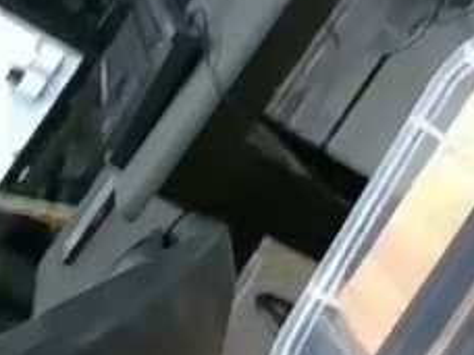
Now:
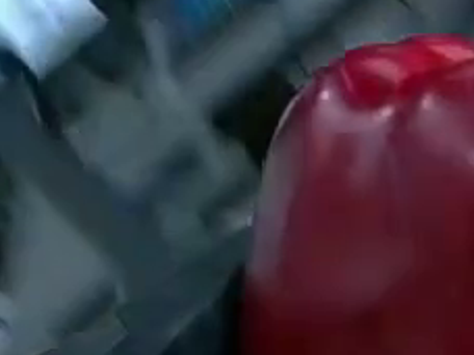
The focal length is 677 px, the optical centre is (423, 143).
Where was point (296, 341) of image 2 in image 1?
moved
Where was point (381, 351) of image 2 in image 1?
moved
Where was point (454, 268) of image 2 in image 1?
moved
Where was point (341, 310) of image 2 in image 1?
moved
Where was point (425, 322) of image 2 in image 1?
moved
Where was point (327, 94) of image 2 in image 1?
moved
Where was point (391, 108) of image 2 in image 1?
moved
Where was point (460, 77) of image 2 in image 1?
moved
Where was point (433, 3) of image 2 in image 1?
out of view
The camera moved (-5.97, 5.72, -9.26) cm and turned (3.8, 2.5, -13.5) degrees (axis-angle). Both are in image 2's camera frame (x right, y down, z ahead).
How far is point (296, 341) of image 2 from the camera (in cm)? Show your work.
Same point in image 1: it moved, so can't triangulate
Depth ~ 7.4 cm
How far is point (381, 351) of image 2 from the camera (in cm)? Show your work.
Same point in image 1: it moved, so can't triangulate
Depth ~ 6.9 cm
